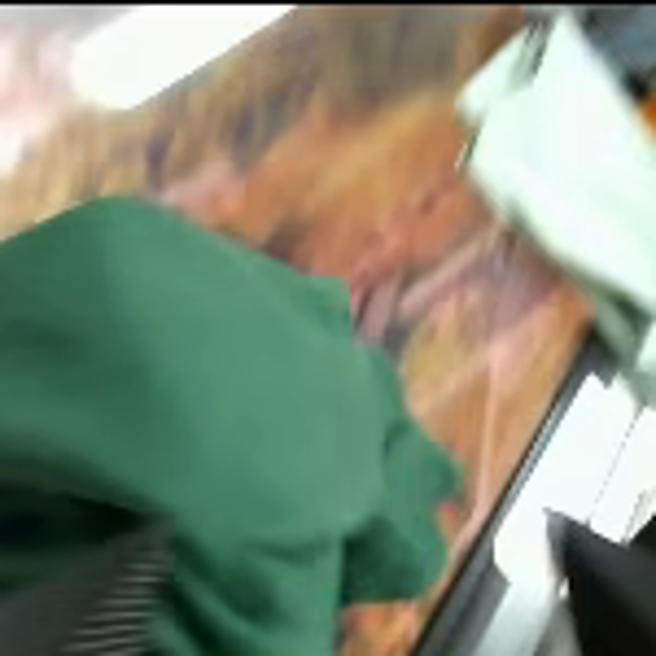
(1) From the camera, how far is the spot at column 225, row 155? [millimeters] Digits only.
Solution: 623
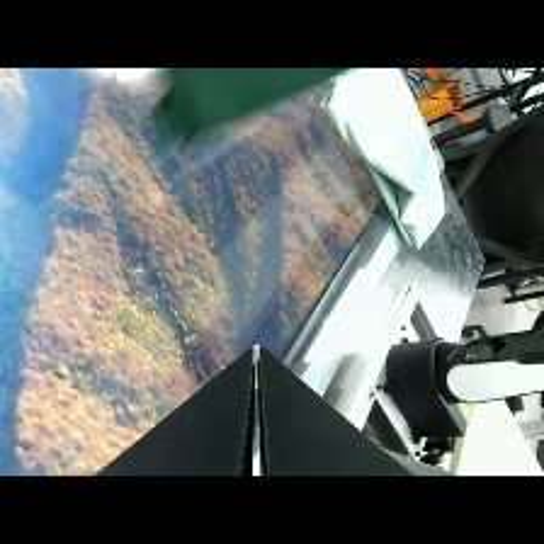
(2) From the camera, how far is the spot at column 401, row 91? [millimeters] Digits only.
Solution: 1013
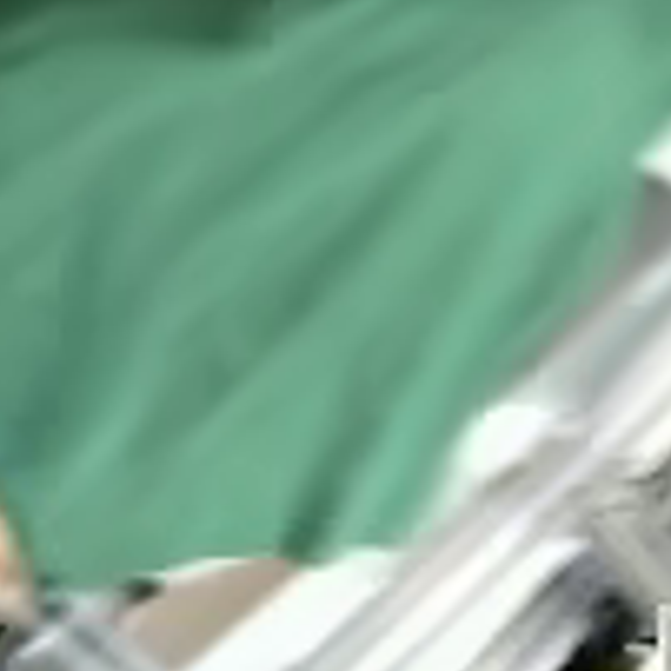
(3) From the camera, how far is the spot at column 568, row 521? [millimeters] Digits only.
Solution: 565
